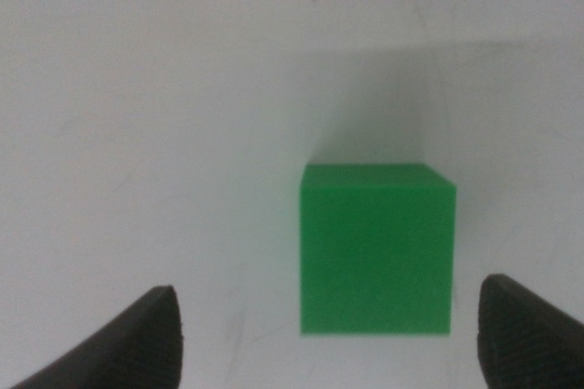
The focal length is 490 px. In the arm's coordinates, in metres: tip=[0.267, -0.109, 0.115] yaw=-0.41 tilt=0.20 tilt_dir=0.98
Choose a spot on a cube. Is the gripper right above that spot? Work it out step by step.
Cube: at (375, 249)
Going straight down, the gripper lands at: (326, 272)
Error right in the image ≈ 0.015 m
Error up in the image ≈ 0.008 m
Image right, in the arm's axes = (cos(yaw), sin(yaw)) = (cos(-0.41), sin(-0.41)) = (0.917, -0.399)
Image up, in the arm's axes = (-sin(yaw), cos(yaw)) = (0.399, 0.917)
Move = error right · image right + error up · image up = 0.015 · (0.917, -0.399) + 0.008 · (0.399, 0.917) = (0.017, 0.001) m
New position = tip + move = (0.267, -0.109) + (0.017, 0.001) = (0.284, -0.108) m
Length of the move = √(0.017² + 0.001²) = 0.017 m
Lined up (within 0.02 m)? 0.017 < 0.02, so yes
